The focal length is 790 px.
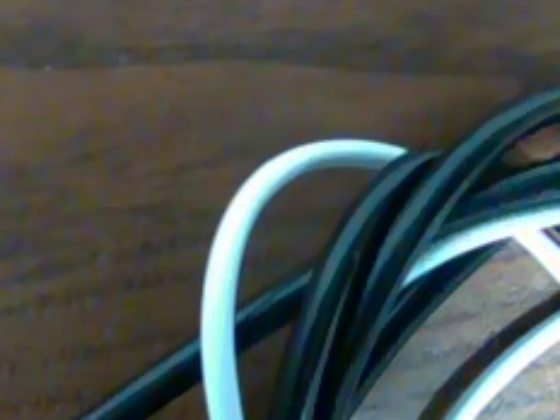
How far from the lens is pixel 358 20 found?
9.3 centimetres

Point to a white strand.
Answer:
(223, 307)

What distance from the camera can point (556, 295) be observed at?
101 mm

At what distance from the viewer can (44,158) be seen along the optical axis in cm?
8.7

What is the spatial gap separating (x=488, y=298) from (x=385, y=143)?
0.078 ft

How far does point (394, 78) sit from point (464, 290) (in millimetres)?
28

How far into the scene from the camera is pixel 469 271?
0.096m

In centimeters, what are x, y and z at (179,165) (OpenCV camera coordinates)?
(-1.1, -0.5, 9.0)

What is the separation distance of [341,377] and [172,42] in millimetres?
42

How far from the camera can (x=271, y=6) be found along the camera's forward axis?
0.091 m

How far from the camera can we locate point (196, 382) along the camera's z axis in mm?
93

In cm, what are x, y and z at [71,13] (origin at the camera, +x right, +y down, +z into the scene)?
(-2.3, -2.1, 8.6)

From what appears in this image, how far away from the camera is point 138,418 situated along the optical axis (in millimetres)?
91

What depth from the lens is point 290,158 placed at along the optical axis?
9.1 centimetres
